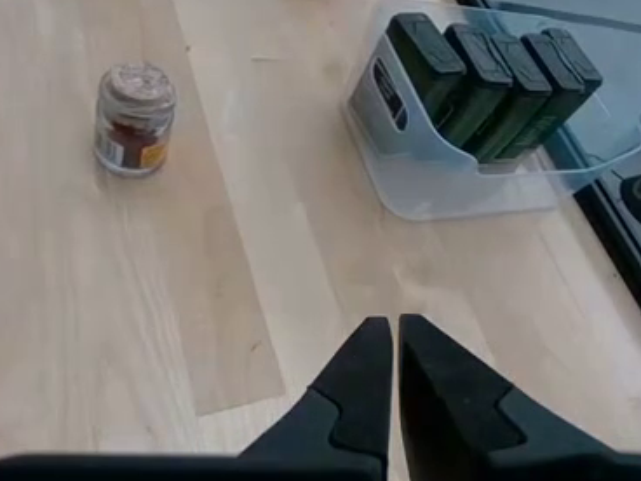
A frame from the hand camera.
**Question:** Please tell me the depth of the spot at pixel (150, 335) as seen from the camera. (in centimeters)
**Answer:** Its depth is about 28.9 cm.

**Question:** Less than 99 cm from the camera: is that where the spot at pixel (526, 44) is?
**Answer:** Yes

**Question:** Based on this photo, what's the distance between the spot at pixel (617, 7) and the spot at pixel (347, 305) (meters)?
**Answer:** About 3.226 m.

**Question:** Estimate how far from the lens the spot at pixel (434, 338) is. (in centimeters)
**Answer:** Close to 9.1 cm.

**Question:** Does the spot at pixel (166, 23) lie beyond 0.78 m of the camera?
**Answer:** No

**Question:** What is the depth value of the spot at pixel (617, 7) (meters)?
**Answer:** 2.881 m from the camera.

